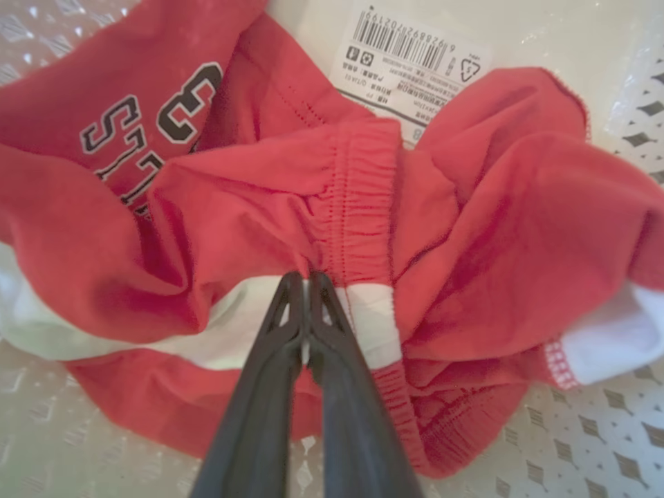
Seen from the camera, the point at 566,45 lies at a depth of 0.15 m.
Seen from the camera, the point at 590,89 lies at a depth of 0.16 m.
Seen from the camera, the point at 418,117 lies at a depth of 0.15 m.
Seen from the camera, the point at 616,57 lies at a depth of 0.15 m.
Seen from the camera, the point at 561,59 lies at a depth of 0.15 m.
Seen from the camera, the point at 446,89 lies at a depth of 0.15 m.
